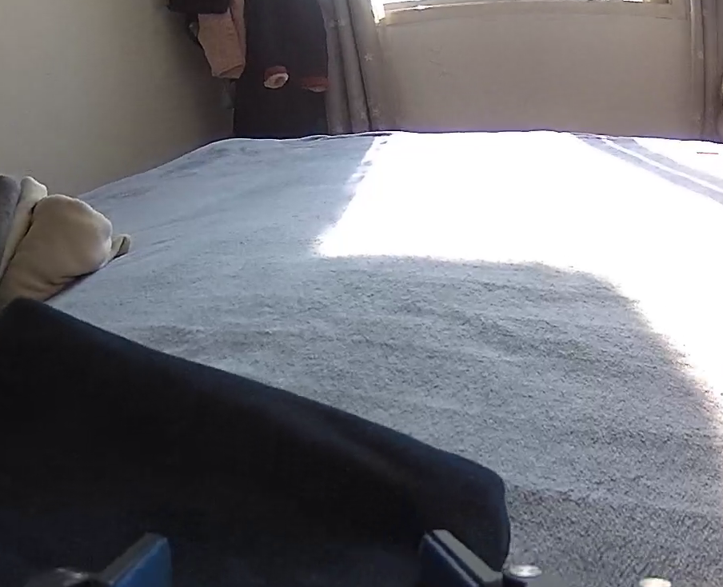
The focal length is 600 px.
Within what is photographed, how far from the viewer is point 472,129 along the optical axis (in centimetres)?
246.4

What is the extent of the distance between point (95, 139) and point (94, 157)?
73 mm

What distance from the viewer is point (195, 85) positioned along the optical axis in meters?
2.51

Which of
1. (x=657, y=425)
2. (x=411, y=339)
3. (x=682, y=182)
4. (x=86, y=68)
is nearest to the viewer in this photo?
(x=657, y=425)

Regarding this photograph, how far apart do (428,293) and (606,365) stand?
0.16 meters

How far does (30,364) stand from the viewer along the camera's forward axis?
0.681ft

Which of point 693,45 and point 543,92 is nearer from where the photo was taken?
point 693,45

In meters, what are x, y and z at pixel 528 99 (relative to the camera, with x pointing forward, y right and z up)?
(2.347, 0.701, 0.826)

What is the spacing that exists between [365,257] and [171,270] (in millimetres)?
206

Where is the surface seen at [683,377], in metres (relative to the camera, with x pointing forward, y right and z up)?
(0.299, 0.182, -0.039)

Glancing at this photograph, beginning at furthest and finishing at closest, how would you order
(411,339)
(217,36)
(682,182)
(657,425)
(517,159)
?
1. (217,36)
2. (517,159)
3. (682,182)
4. (411,339)
5. (657,425)

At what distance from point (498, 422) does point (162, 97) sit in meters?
2.39

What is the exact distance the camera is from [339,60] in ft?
8.14

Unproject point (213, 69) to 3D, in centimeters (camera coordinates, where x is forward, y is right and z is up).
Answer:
(234.9, -58.9, 96.7)

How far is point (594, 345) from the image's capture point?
34.5 centimetres

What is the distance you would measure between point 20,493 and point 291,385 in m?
0.18

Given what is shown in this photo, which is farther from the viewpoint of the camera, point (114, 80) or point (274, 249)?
point (114, 80)

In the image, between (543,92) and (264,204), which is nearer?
(264,204)

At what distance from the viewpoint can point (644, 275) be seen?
0.45m

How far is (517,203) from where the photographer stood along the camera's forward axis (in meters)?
0.72

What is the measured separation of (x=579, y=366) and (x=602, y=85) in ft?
7.46

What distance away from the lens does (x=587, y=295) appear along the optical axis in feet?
1.39

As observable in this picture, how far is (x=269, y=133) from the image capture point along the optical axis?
246.7cm
